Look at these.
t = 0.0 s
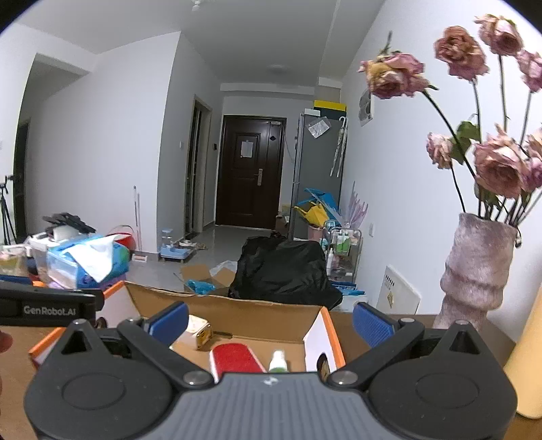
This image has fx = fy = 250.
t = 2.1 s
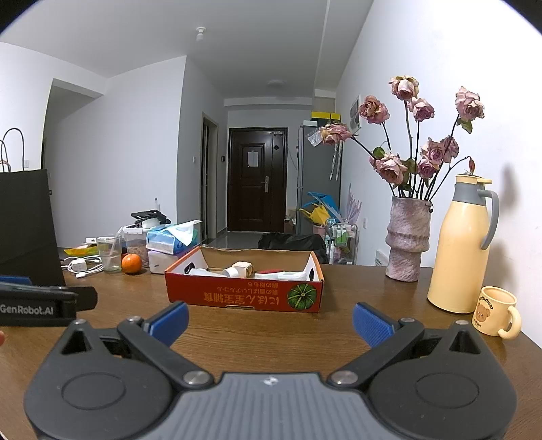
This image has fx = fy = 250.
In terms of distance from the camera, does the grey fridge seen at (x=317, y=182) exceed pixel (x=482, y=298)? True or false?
true
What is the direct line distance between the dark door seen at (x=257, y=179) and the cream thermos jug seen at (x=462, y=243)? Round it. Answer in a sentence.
The Euclidean distance from the dark door seen at (x=257, y=179) to the cream thermos jug seen at (x=462, y=243) measures 15 ft.
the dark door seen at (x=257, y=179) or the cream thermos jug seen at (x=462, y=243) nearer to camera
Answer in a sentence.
Of the dark door seen at (x=257, y=179) and the cream thermos jug seen at (x=462, y=243), the lower depth value goes to the cream thermos jug.
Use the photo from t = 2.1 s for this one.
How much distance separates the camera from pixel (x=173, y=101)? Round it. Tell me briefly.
The range from the camera to pixel (x=173, y=101) is 8 ft.
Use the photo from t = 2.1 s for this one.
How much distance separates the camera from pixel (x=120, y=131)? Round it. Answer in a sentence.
Relative to the camera, pixel (x=120, y=131) sits at a depth of 9 ft.
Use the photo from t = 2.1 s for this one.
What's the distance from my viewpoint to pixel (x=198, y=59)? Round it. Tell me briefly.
Pixel (x=198, y=59) has a depth from the camera of 8 ft.
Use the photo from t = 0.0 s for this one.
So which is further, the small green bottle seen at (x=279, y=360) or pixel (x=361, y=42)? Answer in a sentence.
Of the small green bottle seen at (x=279, y=360) and pixel (x=361, y=42), the more remote from the camera is pixel (x=361, y=42).
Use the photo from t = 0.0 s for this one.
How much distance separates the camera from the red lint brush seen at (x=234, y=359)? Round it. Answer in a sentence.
Looking through the camera, the red lint brush seen at (x=234, y=359) is about 1 ft away.
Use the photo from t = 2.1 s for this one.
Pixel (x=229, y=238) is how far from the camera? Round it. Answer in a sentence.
Seen from the camera, pixel (x=229, y=238) lies at a depth of 15 ft.
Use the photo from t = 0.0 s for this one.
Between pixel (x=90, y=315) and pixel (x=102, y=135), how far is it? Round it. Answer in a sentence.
Pixel (x=90, y=315) lies at a distance from pixel (x=102, y=135) of about 10 ft.
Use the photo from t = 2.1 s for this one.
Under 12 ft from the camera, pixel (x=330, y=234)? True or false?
true
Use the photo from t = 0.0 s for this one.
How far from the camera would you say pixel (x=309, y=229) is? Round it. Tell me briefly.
Pixel (x=309, y=229) appears at a camera distance of 9 ft.
